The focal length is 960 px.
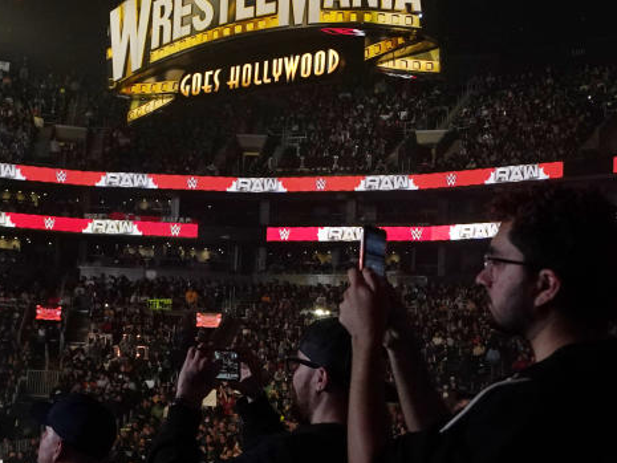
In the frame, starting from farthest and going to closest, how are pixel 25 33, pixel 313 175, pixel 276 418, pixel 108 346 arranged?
pixel 25 33
pixel 313 175
pixel 108 346
pixel 276 418

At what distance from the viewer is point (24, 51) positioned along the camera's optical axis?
51.5 metres

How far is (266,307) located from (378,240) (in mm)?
35341

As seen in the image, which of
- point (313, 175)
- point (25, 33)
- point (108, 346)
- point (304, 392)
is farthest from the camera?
point (25, 33)

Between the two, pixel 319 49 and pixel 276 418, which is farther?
pixel 319 49

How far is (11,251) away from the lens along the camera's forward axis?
4538 centimetres

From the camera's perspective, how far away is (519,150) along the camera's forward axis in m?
38.3

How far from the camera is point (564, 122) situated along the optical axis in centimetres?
3838

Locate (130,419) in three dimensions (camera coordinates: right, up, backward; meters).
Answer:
(-4.57, -4.83, -24.22)

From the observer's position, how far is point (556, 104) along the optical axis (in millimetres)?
39515

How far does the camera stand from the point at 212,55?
25836 mm

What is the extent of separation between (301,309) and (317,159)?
8.18m

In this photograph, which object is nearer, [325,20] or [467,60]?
[325,20]

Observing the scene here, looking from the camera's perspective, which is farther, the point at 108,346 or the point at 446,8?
the point at 446,8

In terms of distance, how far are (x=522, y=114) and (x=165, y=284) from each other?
16.4m

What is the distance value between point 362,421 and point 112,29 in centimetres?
2653

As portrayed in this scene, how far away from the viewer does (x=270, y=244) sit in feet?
150

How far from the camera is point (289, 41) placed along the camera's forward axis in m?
25.1

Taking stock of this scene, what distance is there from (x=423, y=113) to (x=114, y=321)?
17552 mm

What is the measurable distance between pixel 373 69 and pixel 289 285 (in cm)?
1619

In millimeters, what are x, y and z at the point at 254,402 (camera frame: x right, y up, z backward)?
(-204, -641, -3558)

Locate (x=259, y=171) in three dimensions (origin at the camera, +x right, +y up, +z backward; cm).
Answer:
(-228, 272, -4449)

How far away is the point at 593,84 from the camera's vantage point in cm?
3945
